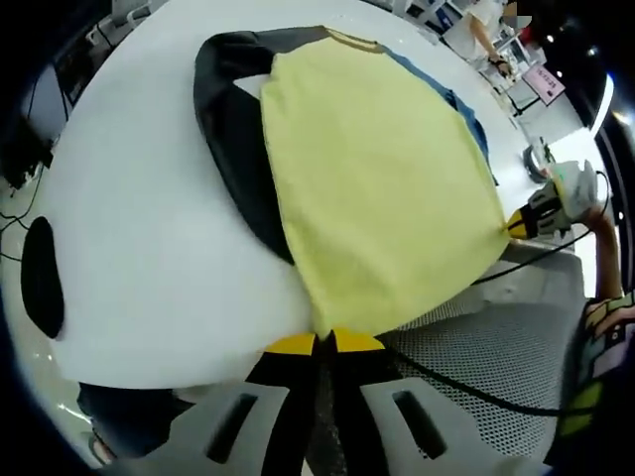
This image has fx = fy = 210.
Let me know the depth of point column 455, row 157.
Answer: About 23.7 centimeters
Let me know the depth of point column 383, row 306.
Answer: About 13.7 centimeters
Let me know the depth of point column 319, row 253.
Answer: About 13.5 centimeters
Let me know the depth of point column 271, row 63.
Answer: About 15.4 centimeters
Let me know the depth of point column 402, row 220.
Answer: About 16.8 centimeters
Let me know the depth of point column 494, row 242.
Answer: About 22.8 centimeters
